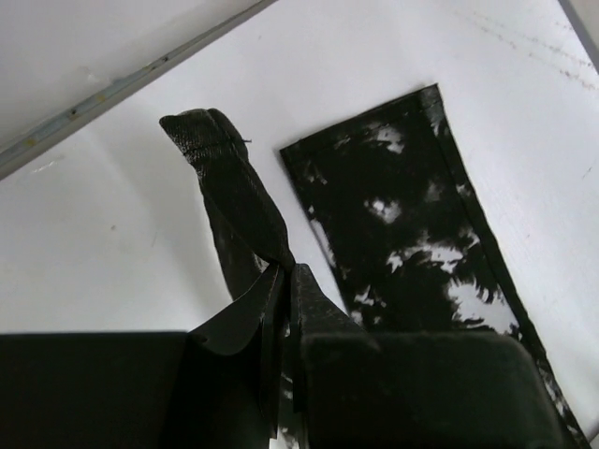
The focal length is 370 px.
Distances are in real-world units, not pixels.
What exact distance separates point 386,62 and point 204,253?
0.733ft

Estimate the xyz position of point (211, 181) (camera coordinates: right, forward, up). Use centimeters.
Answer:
(-3.3, 13.4, 1.8)

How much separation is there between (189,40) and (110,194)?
13.7cm

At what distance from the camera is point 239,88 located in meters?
0.29

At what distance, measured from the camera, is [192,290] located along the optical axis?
0.955ft

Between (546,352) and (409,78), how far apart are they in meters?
0.29

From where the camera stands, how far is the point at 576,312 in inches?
14.18

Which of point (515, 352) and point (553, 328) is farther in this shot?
point (553, 328)

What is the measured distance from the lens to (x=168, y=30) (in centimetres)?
27.6

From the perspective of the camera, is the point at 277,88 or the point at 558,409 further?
the point at 558,409

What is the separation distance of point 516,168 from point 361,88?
166mm

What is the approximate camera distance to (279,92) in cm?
29.9

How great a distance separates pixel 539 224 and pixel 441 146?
127 mm

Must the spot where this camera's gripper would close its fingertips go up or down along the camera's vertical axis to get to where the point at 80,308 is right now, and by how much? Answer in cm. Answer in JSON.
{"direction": "down", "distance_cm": 4.3}

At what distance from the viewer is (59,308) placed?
274mm

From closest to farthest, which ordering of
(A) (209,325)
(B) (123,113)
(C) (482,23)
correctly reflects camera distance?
(A) (209,325), (B) (123,113), (C) (482,23)

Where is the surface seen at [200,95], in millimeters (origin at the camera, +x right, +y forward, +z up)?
(-80, 287, 106)

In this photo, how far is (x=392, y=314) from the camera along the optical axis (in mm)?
323

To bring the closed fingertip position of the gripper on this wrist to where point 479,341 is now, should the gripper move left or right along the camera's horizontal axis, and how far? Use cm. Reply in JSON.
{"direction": "right", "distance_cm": 2.2}

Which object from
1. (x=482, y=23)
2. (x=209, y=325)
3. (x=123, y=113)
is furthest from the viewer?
(x=482, y=23)

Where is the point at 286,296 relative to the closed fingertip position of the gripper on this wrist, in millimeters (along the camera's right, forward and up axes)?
(0, -18, -8)

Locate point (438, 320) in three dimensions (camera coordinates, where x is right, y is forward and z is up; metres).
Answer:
(0.124, 0.331, -0.082)

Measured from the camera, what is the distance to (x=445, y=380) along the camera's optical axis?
0.03m

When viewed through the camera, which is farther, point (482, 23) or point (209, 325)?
point (482, 23)

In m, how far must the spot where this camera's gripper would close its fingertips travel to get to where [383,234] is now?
0.19

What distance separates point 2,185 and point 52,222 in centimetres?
4.2

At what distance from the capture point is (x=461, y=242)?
0.33 metres
